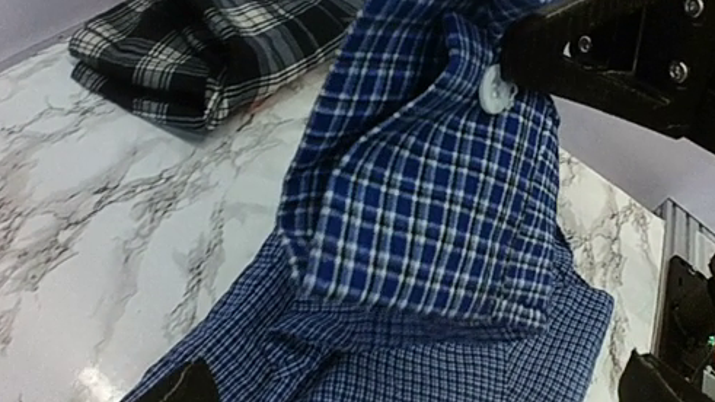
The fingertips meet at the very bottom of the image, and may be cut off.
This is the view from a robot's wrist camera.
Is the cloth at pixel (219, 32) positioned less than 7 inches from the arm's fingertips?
No.
